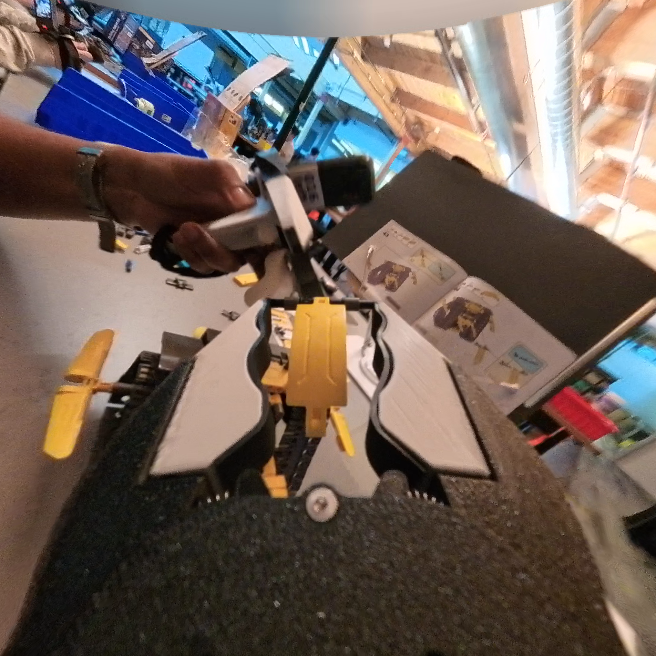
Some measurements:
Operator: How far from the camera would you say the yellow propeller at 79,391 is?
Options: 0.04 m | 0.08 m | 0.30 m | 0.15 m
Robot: 0.15 m
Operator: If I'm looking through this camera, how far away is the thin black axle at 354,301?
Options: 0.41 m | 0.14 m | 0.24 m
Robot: 0.14 m
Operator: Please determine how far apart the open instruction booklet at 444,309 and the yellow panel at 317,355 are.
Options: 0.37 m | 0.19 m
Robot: 0.37 m
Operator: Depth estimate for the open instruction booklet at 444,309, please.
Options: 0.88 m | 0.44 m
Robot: 0.44 m
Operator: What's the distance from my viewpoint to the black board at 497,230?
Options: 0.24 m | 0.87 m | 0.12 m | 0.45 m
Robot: 0.45 m
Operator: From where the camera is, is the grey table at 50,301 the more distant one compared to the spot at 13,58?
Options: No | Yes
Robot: No
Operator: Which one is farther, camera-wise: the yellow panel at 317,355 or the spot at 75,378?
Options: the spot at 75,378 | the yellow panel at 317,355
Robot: the spot at 75,378
